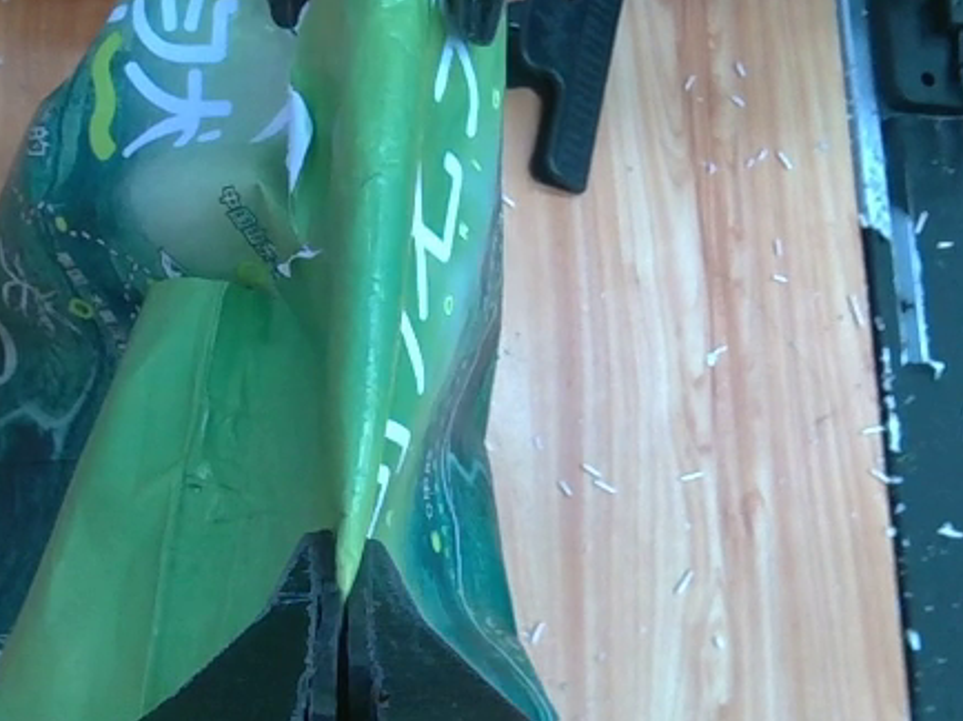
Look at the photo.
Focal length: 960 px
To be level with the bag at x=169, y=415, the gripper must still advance 3.0 cm.
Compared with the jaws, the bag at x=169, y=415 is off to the left.
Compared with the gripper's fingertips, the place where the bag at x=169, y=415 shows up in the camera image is higher.
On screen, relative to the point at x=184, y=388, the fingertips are lower.
